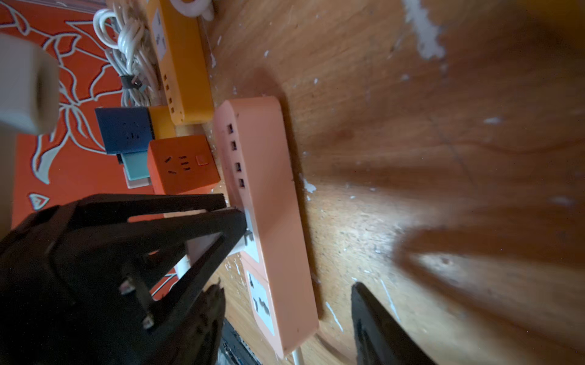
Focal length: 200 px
Please determine how far apart pixel 309,136 and the socket at 265,195 are. Round it. Say it as you would aloud.
four centimetres
I'm wondering how far pixel 138,249 is from pixel 78,260. Round it. Say it as you would aloud.
two centimetres
Estimate the true distance between pixel 43,161 and pixel 215,233. Round it. Say it as you would aloud.
seventy-two centimetres
From where this photo was taken, how far away is the socket at 265,195? Round it. Say it as you would aloud.
thirteen centimetres
